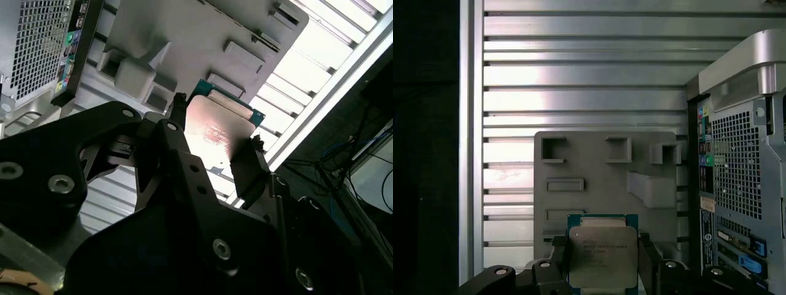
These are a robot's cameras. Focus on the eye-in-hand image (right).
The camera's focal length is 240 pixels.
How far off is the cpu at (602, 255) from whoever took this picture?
Measured from the camera, the cpu at (602, 255) is 0.150 meters away.

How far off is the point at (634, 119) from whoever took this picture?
Measured from the camera, the point at (634, 119) is 0.383 meters away.

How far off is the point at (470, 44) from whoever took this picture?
Measured from the camera, the point at (470, 44) is 0.379 meters away.

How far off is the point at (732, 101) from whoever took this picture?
Measured from the camera, the point at (732, 101) is 0.281 meters away.

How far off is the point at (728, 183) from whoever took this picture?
Measured from the camera, the point at (728, 183) is 0.292 meters away.

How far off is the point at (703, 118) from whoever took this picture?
Measured from the camera, the point at (703, 118) is 0.350 meters away.

